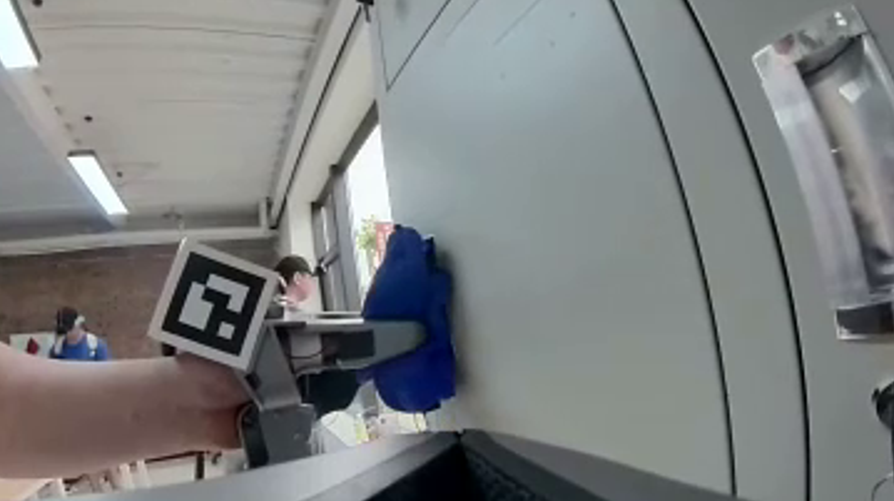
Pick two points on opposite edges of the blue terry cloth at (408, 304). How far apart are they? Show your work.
True size ≈ 14.9 cm
Edges: (406, 227), (412, 412)
Size in the image = √((412 − 406)² + (412 − 227)²) = 185 px
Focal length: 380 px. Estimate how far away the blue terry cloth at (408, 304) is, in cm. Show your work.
Depth = focal length × true size ÷ size in the image = 380 × 14.9 ÷ 185 = 30.6 cm
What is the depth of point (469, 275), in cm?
27.7
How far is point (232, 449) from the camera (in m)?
0.22
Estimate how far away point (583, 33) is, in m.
0.17
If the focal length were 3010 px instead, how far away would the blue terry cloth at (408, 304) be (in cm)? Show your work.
Depth = focal length × true size ÷ size in the image = 3010 × 14.9 ÷ 185 = 242.4 cm
